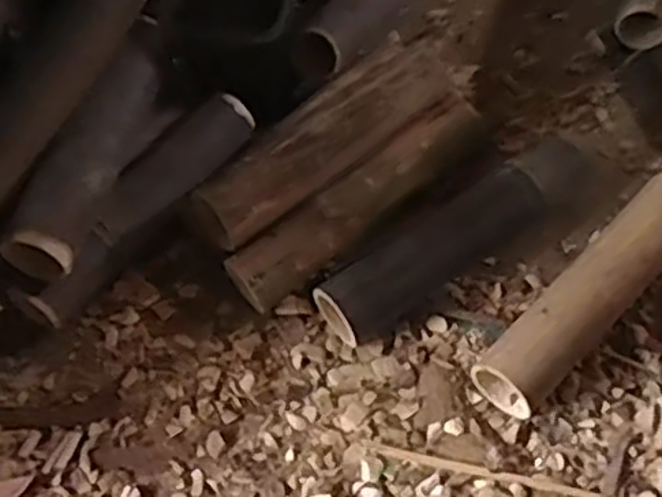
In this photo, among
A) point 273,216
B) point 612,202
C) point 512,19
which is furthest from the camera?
point 512,19

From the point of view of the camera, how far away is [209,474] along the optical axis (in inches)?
24.74

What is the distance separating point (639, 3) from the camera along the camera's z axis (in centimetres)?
75.4

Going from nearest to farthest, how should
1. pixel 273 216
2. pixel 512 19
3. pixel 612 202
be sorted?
pixel 273 216, pixel 612 202, pixel 512 19

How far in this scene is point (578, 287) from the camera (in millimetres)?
639

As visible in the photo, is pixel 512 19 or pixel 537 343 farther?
pixel 512 19

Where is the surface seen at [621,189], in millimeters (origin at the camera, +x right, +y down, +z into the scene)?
(272, -56, 762)

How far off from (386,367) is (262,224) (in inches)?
6.04

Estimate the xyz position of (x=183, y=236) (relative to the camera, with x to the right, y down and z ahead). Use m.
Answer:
(-0.136, -0.011, 0.767)

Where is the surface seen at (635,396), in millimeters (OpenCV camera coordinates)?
(239, 117, 641)

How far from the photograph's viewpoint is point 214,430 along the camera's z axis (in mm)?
645

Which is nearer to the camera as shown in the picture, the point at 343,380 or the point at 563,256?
the point at 343,380

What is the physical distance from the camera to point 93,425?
25.45 inches

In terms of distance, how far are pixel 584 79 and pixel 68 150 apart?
0.508 metres

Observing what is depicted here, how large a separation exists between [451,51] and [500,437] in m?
0.424

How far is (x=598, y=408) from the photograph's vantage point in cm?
63.1

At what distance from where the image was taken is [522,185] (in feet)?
2.310

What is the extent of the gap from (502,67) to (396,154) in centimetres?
19.2

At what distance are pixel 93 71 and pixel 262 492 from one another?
372mm

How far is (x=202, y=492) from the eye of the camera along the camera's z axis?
0.621m

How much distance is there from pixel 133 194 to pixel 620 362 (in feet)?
1.423

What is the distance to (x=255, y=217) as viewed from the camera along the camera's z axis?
66.2cm
